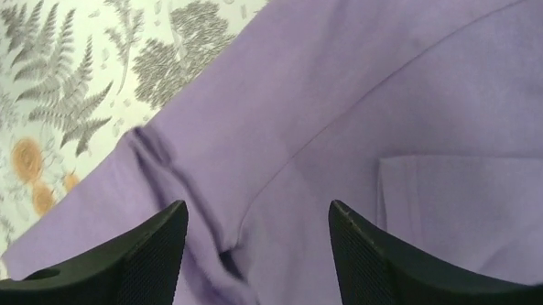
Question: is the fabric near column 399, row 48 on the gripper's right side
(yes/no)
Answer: yes

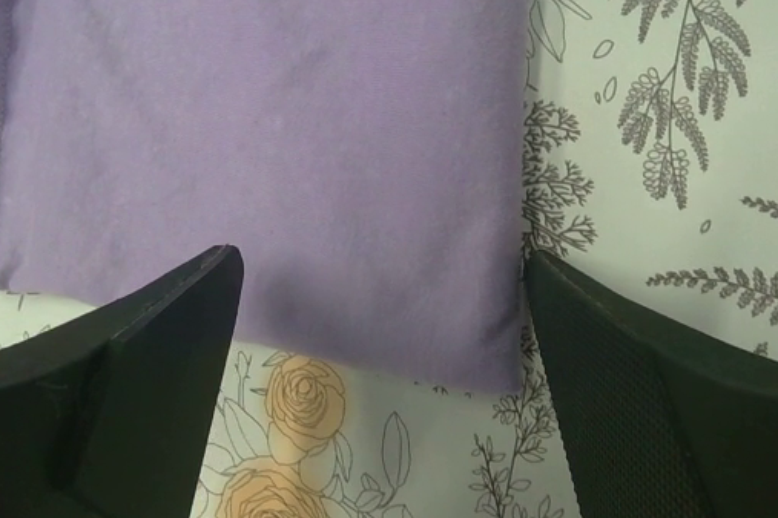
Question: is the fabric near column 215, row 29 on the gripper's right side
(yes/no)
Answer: no

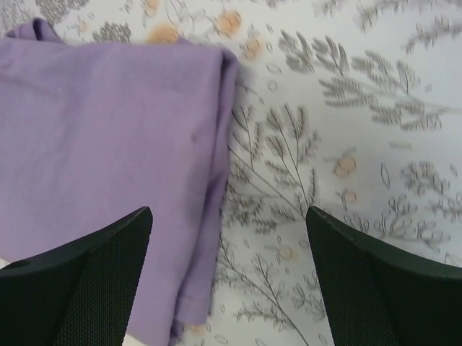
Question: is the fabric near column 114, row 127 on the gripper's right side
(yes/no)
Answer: no

